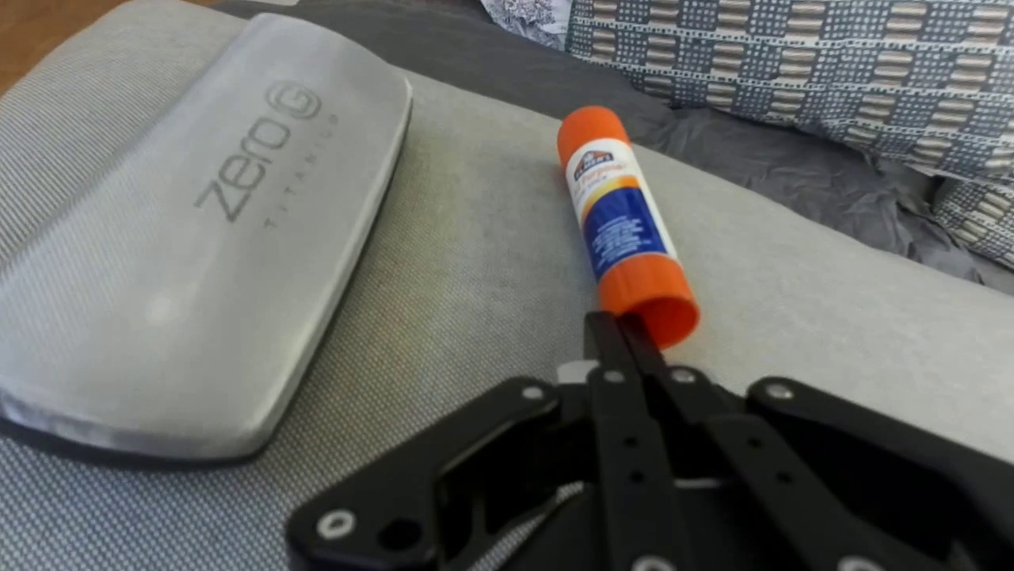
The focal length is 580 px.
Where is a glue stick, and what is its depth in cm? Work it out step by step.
Pixel: (622, 207)
Edge pixels: (585, 243), (659, 214)
Size in the image = √((659 − 585)² + (243 − 214)²) = 79 px
Real size ≈ 2.6 cm
Depth = focal length × real size / size in the image = 580 × 2.6 / 79 = 19.1 cm
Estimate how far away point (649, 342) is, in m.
0.147
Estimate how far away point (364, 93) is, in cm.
19.1
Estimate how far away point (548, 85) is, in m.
0.570
